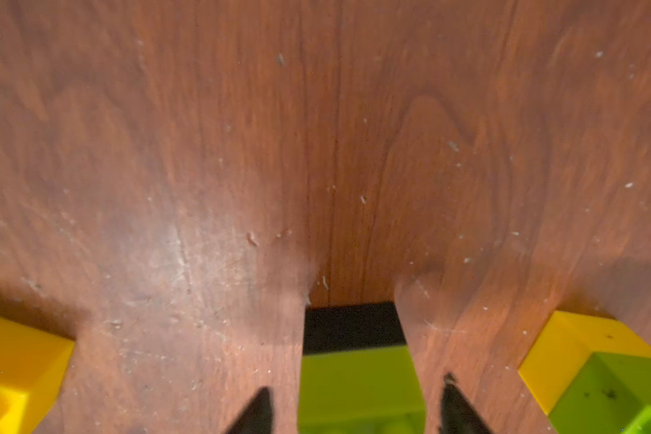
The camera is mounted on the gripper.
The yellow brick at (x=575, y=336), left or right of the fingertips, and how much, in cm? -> From here, 7.4 centimetres to the right.
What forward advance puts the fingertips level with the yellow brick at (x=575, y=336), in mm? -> About 19 millimetres, forward only.
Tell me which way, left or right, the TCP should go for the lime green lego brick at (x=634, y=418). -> The lime green lego brick at (x=634, y=418)? right.
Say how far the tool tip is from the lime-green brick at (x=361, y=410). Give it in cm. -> The fingertips are 2.6 centimetres from the lime-green brick at (x=361, y=410).
